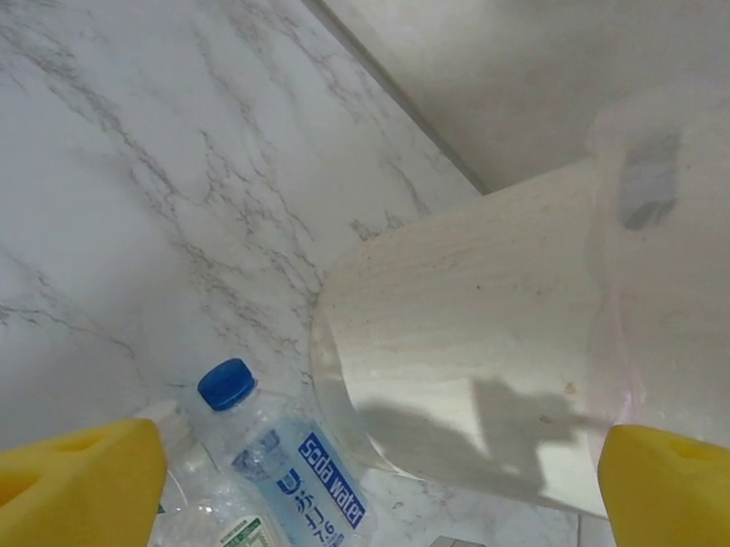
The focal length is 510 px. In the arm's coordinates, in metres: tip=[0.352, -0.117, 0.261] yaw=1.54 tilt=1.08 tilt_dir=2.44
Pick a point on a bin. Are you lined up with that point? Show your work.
Bin: at (507, 358)
Going straight down, the gripper lands at: (13, 423)
Gap right in the picture ≈ 0.179 m
Gap up in the picture ≈ 0.039 m
Picture right, in the arm's axes = (cos(yaw), sin(yaw)) = (cos(1.54), sin(1.54)) = (0.031, 1.000)
Picture up, in the arm's axes = (-sin(yaw), cos(yaw)) = (-1.000, 0.031)
Move = gap right · picture right + gap up · picture up = 0.179 · (0.031, 1.000) + 0.039 · (-1.000, 0.031) = (-0.033, 0.180) m
Goal = tip + move = (0.352, -0.117) + (-0.033, 0.180) = (0.319, 0.063) m
Distance to move = √((-0.033)² + 0.180²) = 0.183 m
Lined up (within 0.02 m)? 0.183 ≥ 0.02, so no
